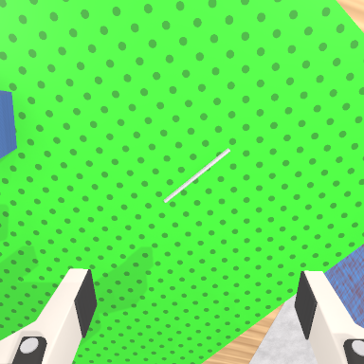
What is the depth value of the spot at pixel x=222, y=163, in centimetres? It's 23 cm away.
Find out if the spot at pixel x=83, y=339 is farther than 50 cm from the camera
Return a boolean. false
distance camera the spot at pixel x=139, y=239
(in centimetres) Around 26 cm.
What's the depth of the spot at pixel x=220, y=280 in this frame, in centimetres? 28 cm, roughly.
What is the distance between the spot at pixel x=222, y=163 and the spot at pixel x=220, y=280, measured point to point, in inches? That's roughly 4 in.
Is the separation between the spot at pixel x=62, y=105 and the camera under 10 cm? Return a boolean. false
